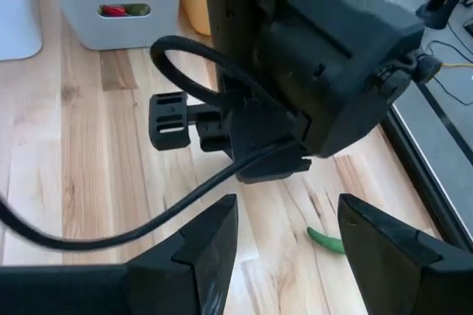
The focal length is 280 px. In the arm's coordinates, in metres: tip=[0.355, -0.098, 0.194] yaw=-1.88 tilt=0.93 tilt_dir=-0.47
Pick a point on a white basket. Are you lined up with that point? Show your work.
White basket: pixel (105, 33)
Where the gripper would land if it went straight down: (231, 283)
Offset right in the image ≈ -0.178 m
Offset up in the image ≈ 0.270 m
Image right, in the arm's axes = (cos(yaw), sin(yaw)) = (cos(-1.88), sin(-1.88)) = (-0.304, -0.953)
Image up, in the arm's axes = (-sin(yaw), cos(yaw)) = (0.953, -0.304)
Move = offset right · image right + offset up · image up = -0.178 · (-0.304, -0.953) + 0.270 · (0.953, -0.304) = (0.311, 0.088) m
Target = tip + move = (0.355, -0.098) + (0.311, 0.088) = (0.666, -0.010) m
Distance to move = √(0.311² + 0.088²) = 0.323 m
Lined up (within 0.02 m)? 0.323 ≥ 0.02, so no
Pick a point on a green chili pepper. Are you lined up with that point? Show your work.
Green chili pepper: pixel (331, 243)
Where the gripper would land if it went straight down: (231, 283)
Offset right in the image ≈ 0.102 m
Offset up in the image ≈ 0.041 m
Image right, in the arm's axes = (cos(yaw), sin(yaw)) = (cos(-1.88), sin(-1.88)) = (-0.304, -0.953)
Image up, in the arm's axes = (-sin(yaw), cos(yaw)) = (0.953, -0.304)
Move = offset right · image right + offset up · image up = 0.102 · (-0.304, -0.953) + 0.041 · (0.953, -0.304) = (0.008, -0.110) m
Target = tip + move = (0.355, -0.098) + (0.008, -0.110) = (0.363, -0.208) m
Distance to move = √(0.008² + (-0.110)²) = 0.110 m
Lined up (within 0.02 m)? 0.110 ≥ 0.02, so no
